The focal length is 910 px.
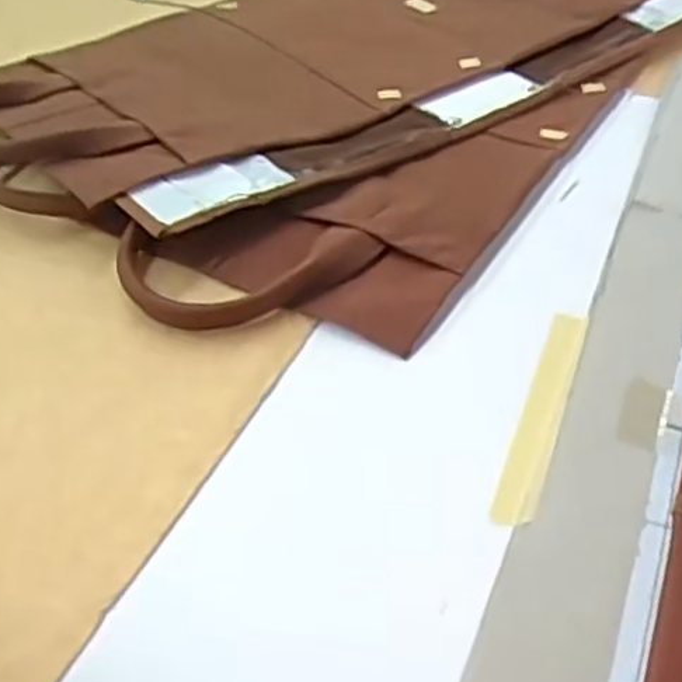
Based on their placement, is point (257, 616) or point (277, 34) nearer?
point (257, 616)

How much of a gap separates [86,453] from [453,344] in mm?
176

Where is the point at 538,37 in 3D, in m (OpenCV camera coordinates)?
(0.147, -0.226, 0.671)

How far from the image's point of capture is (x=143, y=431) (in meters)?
0.41

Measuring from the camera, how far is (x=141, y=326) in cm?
45.0

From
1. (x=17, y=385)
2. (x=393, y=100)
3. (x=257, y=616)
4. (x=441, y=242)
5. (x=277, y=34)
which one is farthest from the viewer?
(x=277, y=34)

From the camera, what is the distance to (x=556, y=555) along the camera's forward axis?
35.9cm

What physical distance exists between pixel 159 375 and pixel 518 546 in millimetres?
180

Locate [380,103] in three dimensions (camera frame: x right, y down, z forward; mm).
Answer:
(26, -156, 592)

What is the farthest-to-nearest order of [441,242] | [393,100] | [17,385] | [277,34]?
[277,34], [393,100], [441,242], [17,385]

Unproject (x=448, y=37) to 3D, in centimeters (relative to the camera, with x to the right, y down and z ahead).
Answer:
(7.9, -22.3, 66.1)

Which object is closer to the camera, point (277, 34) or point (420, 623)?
point (420, 623)

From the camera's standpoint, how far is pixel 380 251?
48.0 centimetres

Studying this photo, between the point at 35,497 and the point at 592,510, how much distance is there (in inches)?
8.97

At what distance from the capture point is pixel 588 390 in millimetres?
419

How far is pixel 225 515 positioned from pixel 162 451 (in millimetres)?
48

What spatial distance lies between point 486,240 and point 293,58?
23.1 cm

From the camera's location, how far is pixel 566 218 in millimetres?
521

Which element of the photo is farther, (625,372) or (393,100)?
(393,100)

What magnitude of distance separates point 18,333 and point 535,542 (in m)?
0.27

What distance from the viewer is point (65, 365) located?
432 millimetres

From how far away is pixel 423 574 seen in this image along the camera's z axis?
0.36 meters

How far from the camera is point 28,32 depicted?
0.70m
